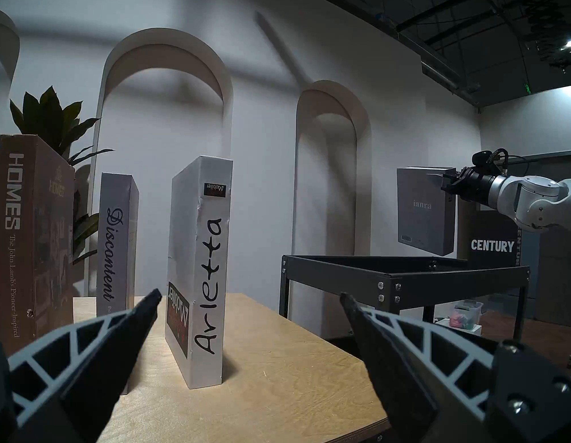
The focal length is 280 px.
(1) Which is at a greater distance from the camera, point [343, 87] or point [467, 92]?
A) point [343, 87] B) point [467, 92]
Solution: B
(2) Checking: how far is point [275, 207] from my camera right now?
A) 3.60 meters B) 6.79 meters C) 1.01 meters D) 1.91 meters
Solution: D
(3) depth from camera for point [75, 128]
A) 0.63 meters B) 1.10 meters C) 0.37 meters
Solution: B
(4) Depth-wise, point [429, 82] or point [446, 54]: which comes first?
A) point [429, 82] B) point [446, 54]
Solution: A
